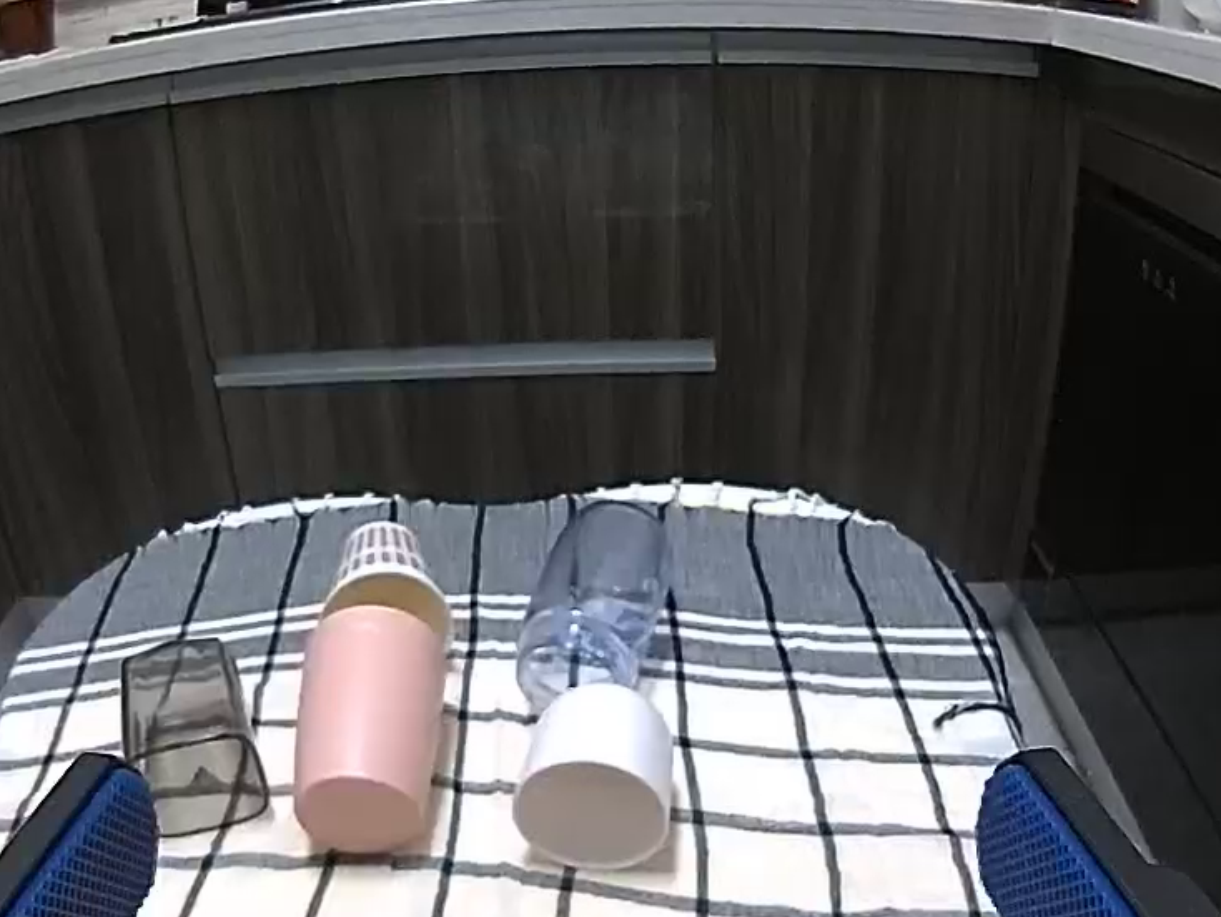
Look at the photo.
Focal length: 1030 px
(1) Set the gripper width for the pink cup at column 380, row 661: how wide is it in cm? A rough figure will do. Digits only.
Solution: 7
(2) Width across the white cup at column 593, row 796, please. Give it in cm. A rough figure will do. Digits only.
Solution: 6
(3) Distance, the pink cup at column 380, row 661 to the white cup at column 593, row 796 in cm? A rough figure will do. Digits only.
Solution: 13
